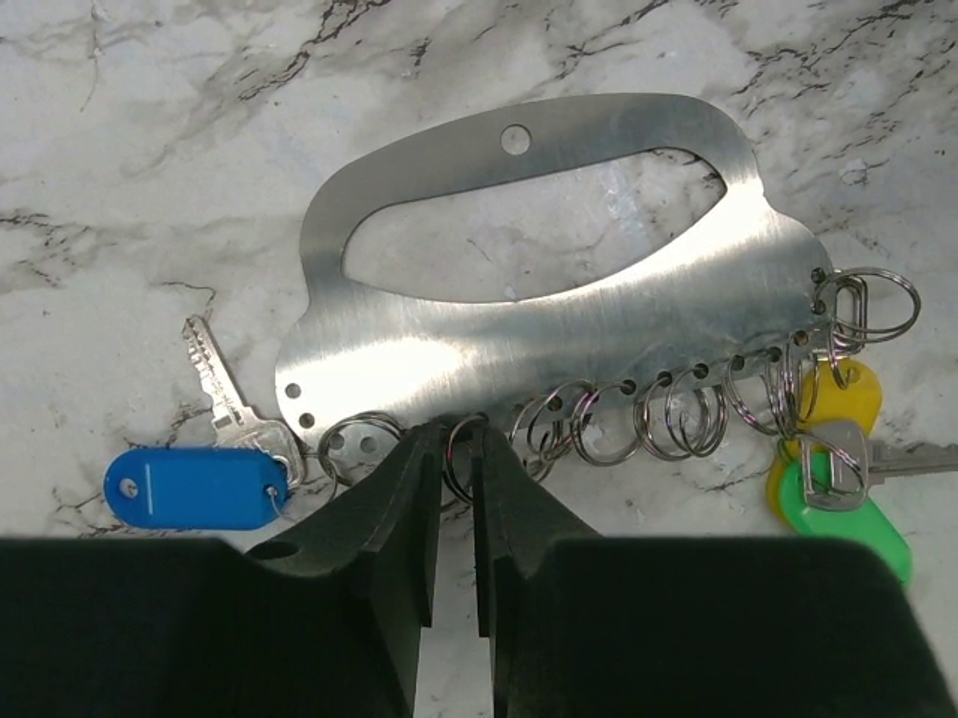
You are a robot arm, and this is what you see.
Suppose the image is mirrored top-to-bottom; is the yellow key located at (x=856, y=403) then positioned lower in it than the green key located at (x=862, y=524)? Answer: yes
Measuring the green key located at (x=862, y=524)'s sideways offset from the gripper along the camera's left-to-right axis, is it positive or negative? Answer: positive
Moving sideways, through which edge could the yellow key located at (x=856, y=403) leave the frame after the shorter trip: left or right? Answer: right
For an arm entering from the left edge of the camera's view, which of the blue key located at (x=154, y=486) or the green key located at (x=862, y=524) is first in line? Answer: the blue key
In a Cartesian frame with y pointing up over the image, would subtracting the y of the yellow key located at (x=856, y=403) from the y of the green key located at (x=862, y=524) give a negative or positive number? Answer: negative
To check whether a tray fits between them, you run a ruler from the blue key located at (x=154, y=486) toward the yellow key located at (x=856, y=403). Which way in the picture does it point, left or right? Answer: right
